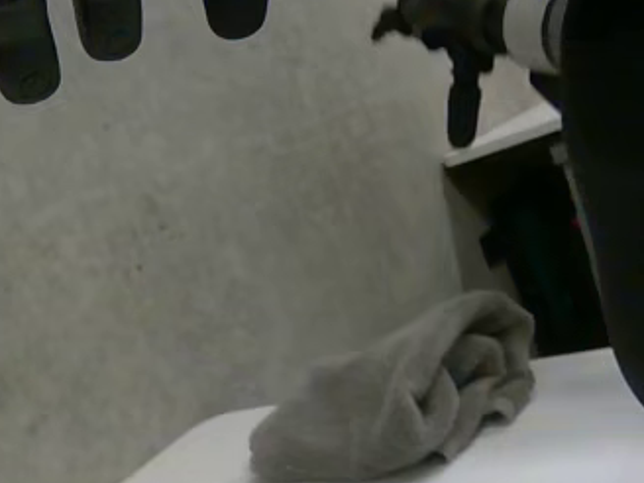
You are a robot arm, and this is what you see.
* **the cloth at (397,403) longest dimension (cm):** 26.6
